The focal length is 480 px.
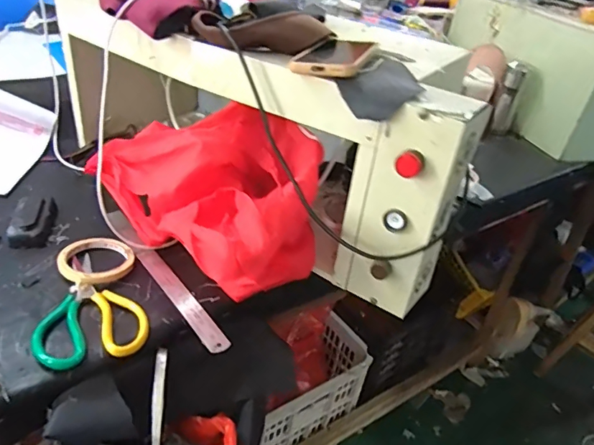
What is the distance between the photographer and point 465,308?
138.1 cm

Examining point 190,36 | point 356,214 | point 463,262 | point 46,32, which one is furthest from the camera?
point 463,262

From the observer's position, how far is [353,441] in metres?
1.22

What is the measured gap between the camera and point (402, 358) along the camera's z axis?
4.150 ft

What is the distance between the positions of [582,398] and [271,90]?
4.694 feet

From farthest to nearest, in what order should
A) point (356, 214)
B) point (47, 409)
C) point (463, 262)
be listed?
point (463, 262)
point (356, 214)
point (47, 409)

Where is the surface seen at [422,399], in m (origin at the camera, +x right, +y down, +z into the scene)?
(0.356, 0.502, 1.349)

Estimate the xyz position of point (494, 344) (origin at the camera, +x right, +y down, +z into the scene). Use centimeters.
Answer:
(60.6, 37.5, 145.9)

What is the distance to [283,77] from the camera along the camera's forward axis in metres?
0.56

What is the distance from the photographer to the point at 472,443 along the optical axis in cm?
126.0

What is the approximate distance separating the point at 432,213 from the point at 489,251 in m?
0.89

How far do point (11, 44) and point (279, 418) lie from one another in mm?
1110

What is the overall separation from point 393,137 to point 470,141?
0.267ft

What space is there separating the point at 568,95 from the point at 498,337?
0.74 meters

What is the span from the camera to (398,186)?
54.3 cm

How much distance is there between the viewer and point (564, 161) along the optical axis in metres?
1.11

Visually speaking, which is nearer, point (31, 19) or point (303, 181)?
point (303, 181)

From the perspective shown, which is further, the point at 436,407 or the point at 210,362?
the point at 436,407

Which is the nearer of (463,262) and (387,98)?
(387,98)

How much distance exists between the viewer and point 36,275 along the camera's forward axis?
2.023ft

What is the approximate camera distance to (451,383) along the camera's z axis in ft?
4.61

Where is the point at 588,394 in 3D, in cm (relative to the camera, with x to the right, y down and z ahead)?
(88.7, 52.3, 144.8)

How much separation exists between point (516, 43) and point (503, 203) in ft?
1.66
